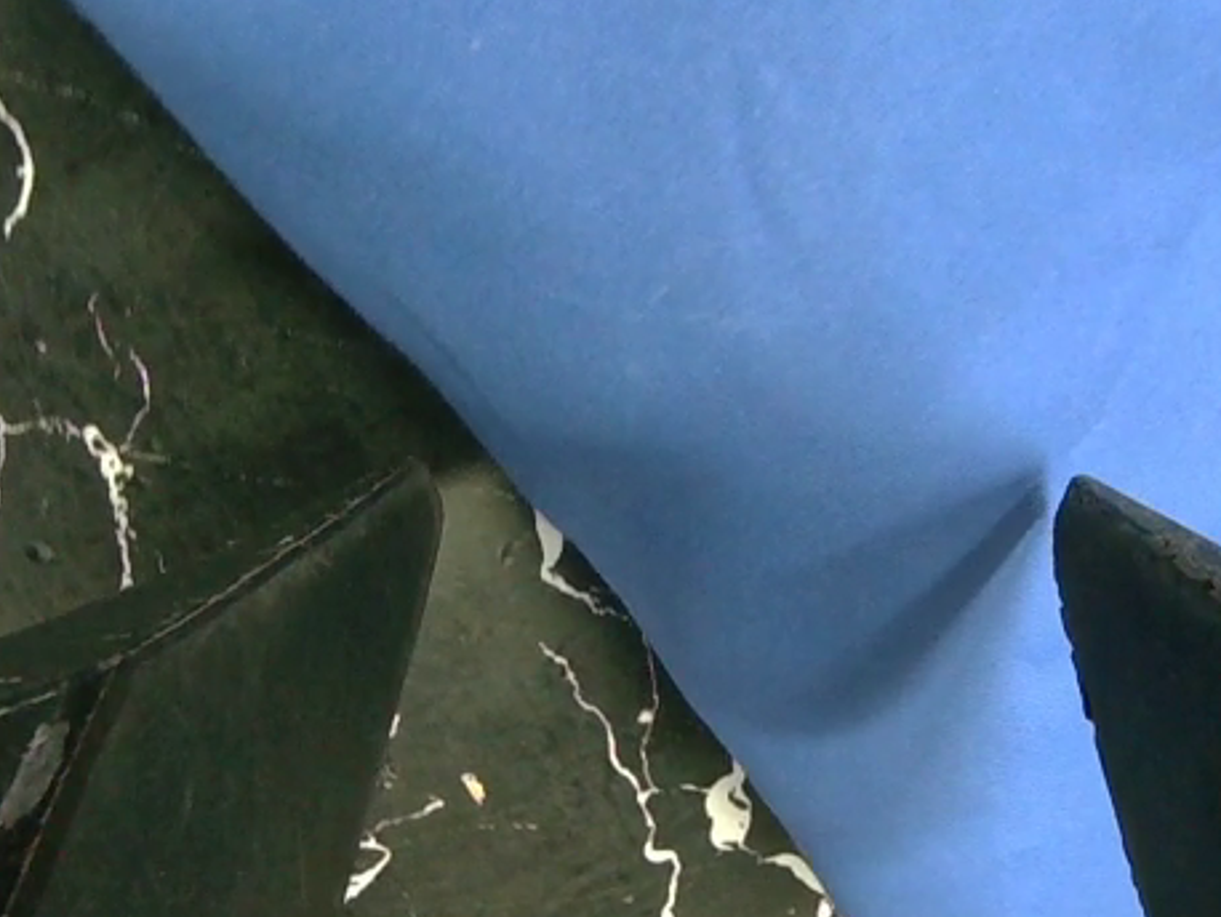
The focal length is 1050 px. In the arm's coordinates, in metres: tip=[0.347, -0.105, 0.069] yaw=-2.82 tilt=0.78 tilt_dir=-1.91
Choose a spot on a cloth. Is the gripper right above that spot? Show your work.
Cloth: pixel (857, 131)
Where the gripper would land: (738, 499)
Error right in the picture ≈ 0.001 m
Error up in the picture ≈ 0.052 m
Picture right, in the arm's axes = (cos(yaw), sin(yaw)) = (cos(-2.82), sin(-2.82)) = (-0.949, -0.316)
Picture up, in the arm's axes = (-sin(yaw), cos(yaw)) = (0.316, -0.949)
Move = error right × picture right + error up × picture up = 0.001 × (-0.949, -0.316) + 0.052 × (0.316, -0.949) = (0.015, -0.050) m
Target = tip + move = (0.347, -0.105) + (0.015, -0.050) = (0.362, -0.155) m
Distance to move = √(0.015² + (-0.050)²) = 0.052 m
Lined up (within 0.02 m)? 0.052 ≥ 0.02, so no
